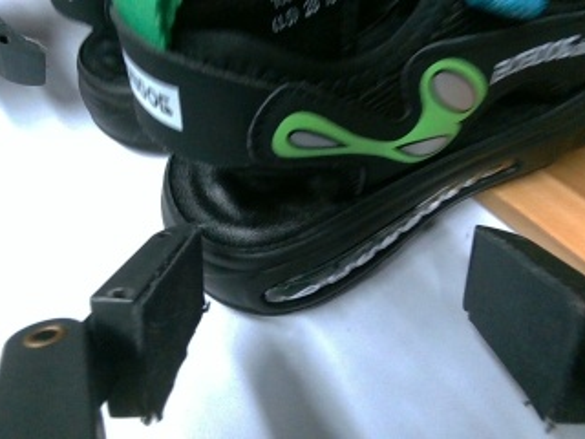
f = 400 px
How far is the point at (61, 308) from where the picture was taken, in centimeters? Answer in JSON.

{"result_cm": 13.5}

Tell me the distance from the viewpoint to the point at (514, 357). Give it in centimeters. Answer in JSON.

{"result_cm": 7.6}

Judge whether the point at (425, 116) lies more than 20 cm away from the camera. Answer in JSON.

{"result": false}

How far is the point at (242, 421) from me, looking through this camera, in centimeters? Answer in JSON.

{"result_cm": 11.0}

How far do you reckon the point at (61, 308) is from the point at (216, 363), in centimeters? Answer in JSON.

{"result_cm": 5.9}

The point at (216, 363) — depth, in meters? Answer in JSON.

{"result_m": 0.120}

